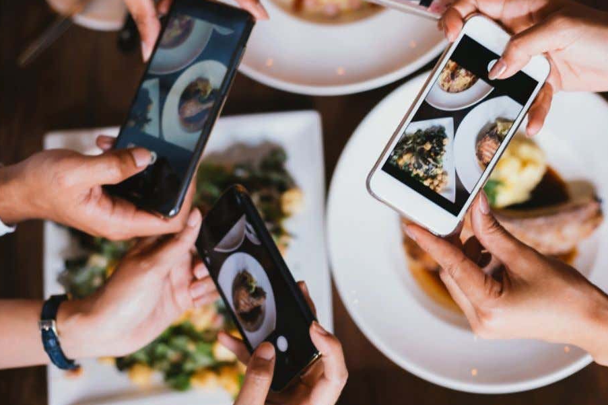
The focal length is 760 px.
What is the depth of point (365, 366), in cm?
57.6
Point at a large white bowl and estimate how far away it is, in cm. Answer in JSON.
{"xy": [450, 337], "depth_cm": 56.5}
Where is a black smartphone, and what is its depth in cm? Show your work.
Position in the image: (182, 98)
Endpoints: (143, 208), (215, 3)
Apparent span = sqrt((215 - 143)**2 + (208 - 3)**2) = 217 px
Real span ~ 15.7 cm
Depth = focal length * real span / apparent span = 760 * 15.7 / 217 = 55.0 cm
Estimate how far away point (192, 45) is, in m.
0.554
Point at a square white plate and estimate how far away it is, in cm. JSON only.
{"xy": [299, 258], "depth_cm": 58.5}
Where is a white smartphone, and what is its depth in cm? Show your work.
Position in the image: (454, 130)
Endpoints: (406, 216), (510, 36)
Apparent span = sqrt((510 - 406)**2 + (216 - 36)**2) = 208 px
Real span ~ 13.7 cm
Depth = focal length * real span / apparent span = 760 * 13.7 / 208 = 50.1 cm
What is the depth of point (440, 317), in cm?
57.6
